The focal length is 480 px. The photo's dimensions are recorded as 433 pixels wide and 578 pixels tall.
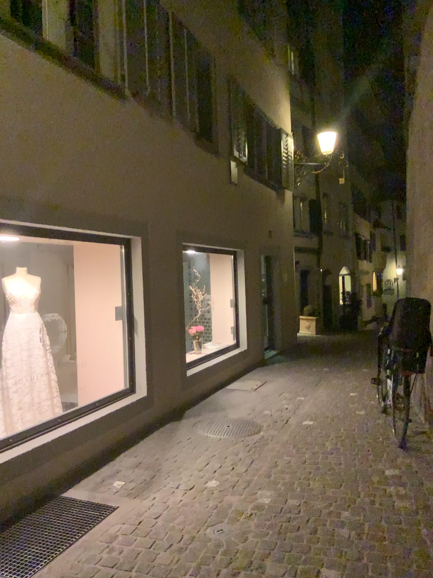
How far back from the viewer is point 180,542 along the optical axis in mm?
2910

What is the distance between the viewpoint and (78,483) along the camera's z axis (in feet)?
12.4

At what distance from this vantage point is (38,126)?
3.71 metres

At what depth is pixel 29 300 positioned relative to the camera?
15.4 ft

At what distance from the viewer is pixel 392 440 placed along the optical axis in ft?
13.8

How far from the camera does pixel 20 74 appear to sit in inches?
139

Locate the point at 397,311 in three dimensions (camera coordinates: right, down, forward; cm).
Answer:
(158, 25, 419)

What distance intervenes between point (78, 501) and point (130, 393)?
5.14 ft

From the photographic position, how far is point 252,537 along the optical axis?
9.53 feet

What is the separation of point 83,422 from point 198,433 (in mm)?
1227

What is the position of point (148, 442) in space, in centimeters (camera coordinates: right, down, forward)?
(-64, 153, 460)

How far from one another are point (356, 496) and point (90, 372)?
8.64 feet

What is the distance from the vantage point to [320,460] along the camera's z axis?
13.1ft

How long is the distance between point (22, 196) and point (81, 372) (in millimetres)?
1815

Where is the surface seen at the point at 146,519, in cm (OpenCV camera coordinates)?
(-46, 157, 319)

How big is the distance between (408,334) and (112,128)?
11.0 ft

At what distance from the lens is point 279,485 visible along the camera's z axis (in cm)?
358

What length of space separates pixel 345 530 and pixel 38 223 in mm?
3018
